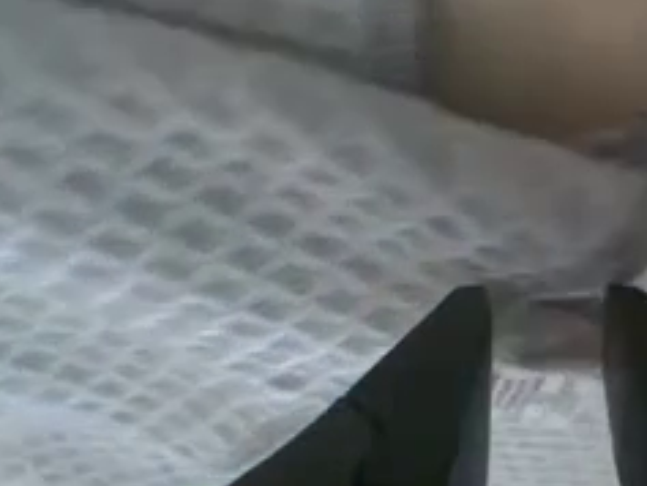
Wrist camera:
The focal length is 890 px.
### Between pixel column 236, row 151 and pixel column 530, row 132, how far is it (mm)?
about 38 millimetres

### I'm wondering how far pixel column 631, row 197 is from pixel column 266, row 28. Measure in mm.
about 51 millimetres

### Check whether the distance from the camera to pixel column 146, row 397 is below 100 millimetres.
no

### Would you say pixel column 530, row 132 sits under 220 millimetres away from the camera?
yes

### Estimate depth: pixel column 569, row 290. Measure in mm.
about 127 millimetres

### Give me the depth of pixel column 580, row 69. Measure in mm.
about 104 millimetres

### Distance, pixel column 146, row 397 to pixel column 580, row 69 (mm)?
about 103 millimetres

